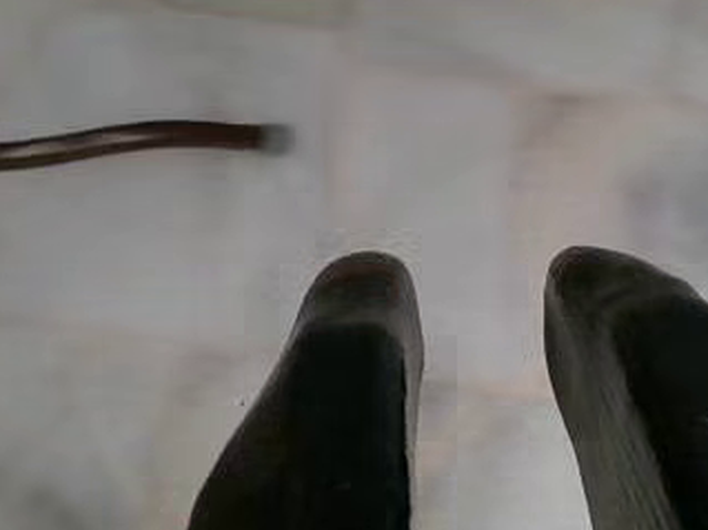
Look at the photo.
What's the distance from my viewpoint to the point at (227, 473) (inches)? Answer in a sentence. The range from the camera to the point at (227, 473) is 2.7 inches.
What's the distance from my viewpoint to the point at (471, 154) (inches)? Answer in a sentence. The range from the camera to the point at (471, 154) is 30.0 inches.
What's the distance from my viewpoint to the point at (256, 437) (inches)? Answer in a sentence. The range from the camera to the point at (256, 437) is 2.7 inches.
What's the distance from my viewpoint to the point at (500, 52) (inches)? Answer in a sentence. The range from the camera to the point at (500, 52) is 30.6 inches.
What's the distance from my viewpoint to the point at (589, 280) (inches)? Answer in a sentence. The range from the camera to the point at (589, 280) is 3.4 inches.
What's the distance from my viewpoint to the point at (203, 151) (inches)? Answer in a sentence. The range from the camera to the point at (203, 151) is 30.7 inches.
